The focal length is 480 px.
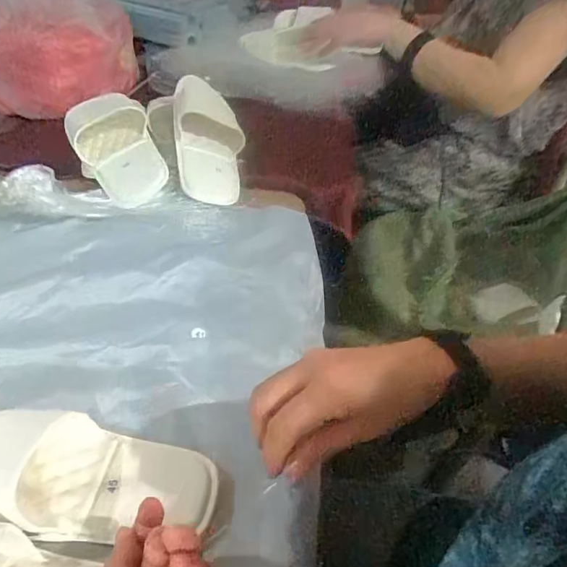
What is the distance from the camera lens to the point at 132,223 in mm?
630

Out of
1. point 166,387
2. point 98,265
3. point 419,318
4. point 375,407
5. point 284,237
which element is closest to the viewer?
point 375,407

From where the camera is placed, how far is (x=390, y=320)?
0.80 meters

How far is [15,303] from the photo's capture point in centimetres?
52.1

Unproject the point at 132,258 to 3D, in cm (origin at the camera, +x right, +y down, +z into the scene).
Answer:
(-18.6, -3.0, 57.9)

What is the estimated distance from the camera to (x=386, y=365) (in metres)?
0.32

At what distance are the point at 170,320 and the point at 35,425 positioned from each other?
0.554ft

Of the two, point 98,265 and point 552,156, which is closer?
point 98,265

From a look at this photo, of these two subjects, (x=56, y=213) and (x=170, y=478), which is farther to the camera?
(x=56, y=213)

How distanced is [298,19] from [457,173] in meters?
0.42

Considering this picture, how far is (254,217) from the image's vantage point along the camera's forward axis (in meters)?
0.65

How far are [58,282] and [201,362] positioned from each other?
204 millimetres

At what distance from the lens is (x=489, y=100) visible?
3.039 ft

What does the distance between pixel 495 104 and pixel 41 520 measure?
3.181 feet

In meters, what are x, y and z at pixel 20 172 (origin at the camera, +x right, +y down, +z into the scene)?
(-0.329, -0.139, 0.583)

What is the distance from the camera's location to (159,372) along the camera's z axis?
465mm

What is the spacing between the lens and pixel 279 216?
2.175 feet

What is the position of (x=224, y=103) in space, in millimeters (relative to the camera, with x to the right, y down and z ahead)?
(-100, -302, 805)

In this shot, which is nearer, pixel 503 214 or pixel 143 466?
pixel 143 466

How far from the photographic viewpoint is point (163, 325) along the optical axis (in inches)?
19.99

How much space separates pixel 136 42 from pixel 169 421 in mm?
940

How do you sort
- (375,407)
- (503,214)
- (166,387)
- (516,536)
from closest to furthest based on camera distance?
(516,536)
(375,407)
(166,387)
(503,214)

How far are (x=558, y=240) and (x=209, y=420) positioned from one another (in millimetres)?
682
